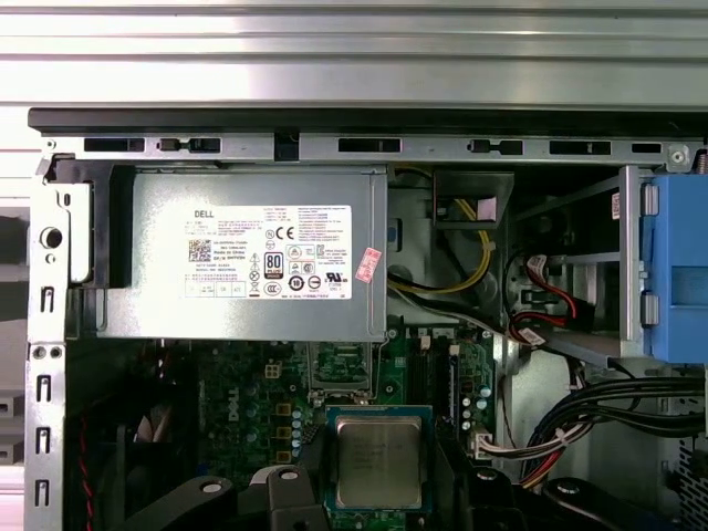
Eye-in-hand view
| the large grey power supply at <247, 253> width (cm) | 7.7 |
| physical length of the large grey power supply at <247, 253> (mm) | 115 |
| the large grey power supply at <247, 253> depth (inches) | 7.8 |
